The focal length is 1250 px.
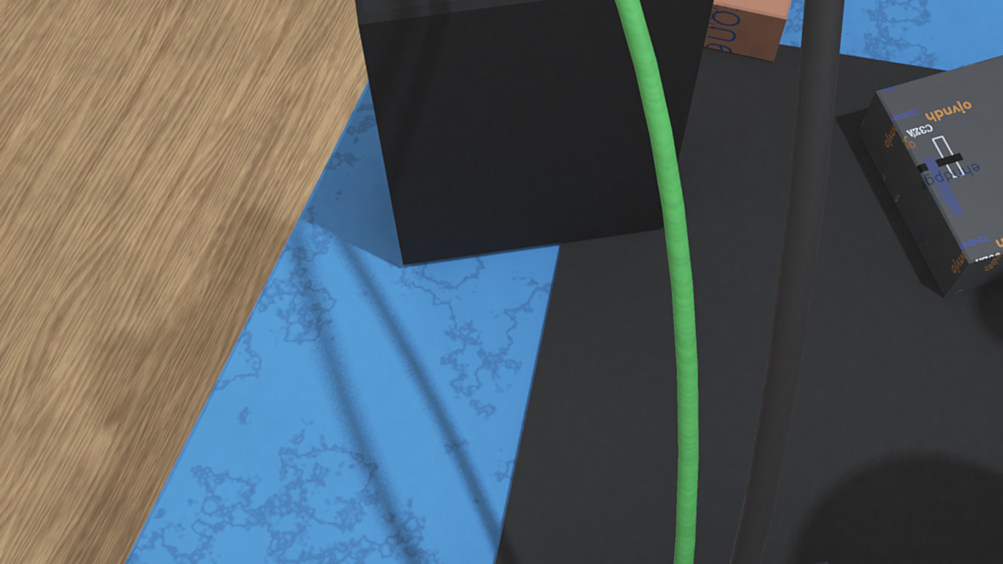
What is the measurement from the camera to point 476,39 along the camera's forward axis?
34.3 centimetres

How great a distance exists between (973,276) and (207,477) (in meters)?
0.276

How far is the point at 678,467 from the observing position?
0.951 ft

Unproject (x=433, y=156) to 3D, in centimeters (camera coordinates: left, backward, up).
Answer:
(2.1, -39.4, 4.0)

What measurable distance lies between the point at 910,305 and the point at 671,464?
0.351 ft

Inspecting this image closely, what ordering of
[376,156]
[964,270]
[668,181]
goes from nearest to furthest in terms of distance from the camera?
[668,181], [964,270], [376,156]

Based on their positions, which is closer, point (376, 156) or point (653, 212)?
point (653, 212)

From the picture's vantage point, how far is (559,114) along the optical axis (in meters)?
0.383

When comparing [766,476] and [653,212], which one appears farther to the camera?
[653,212]

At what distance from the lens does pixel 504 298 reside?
45.7 centimetres

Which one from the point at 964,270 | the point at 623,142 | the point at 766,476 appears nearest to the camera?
the point at 766,476

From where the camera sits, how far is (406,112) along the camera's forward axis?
14.56 inches

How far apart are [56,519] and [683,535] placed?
106.3cm

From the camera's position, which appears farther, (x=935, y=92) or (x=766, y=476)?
(x=935, y=92)

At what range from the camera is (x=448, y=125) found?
38.0 centimetres

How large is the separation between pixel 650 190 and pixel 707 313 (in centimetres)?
5.1

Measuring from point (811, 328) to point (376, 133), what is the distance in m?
0.181

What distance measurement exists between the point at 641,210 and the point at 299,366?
0.134 metres

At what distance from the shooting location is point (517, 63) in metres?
0.356

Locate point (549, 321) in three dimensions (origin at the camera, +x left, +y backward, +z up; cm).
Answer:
(-1.7, -45.0, -1.4)

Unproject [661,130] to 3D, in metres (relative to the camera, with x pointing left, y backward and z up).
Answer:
(-0.033, -0.258, 0.031)

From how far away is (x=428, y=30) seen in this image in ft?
1.103

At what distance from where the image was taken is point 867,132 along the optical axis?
47.4cm
